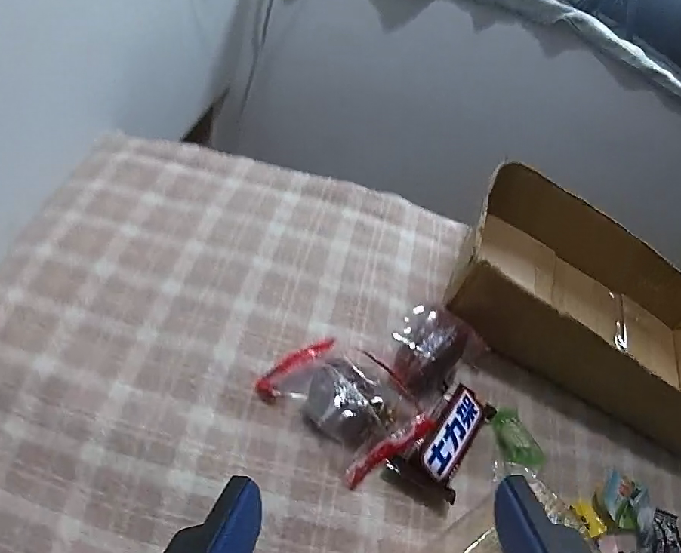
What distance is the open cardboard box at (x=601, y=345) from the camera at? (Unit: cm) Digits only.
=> 25.5
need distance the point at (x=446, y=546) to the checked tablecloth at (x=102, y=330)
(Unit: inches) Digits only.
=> 8.5
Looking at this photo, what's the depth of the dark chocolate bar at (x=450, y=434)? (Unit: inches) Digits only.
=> 9.1
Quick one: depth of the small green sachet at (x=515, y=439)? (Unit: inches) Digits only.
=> 10.0
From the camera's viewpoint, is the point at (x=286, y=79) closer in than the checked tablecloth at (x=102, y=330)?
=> no
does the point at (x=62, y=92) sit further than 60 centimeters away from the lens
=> no
